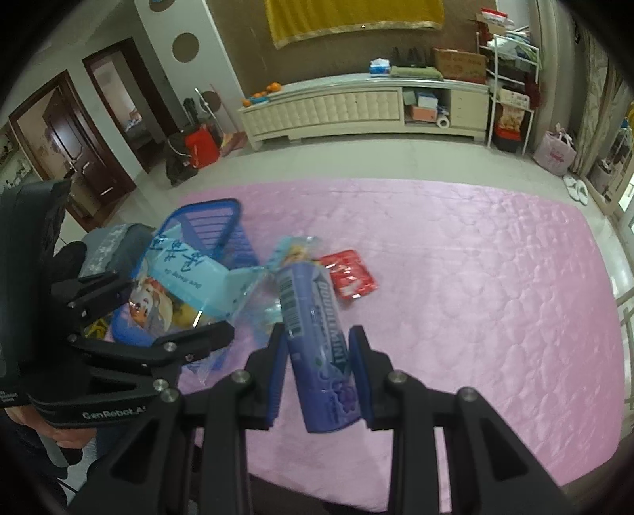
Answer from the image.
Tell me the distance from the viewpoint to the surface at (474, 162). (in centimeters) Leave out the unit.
109.2

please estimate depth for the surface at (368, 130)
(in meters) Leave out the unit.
1.383

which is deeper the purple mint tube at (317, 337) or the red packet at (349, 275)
red packet

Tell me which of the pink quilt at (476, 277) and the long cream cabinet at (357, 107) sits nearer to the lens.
pink quilt

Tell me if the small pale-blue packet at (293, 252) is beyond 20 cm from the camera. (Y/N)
Y

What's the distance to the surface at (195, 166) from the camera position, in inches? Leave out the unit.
68.1

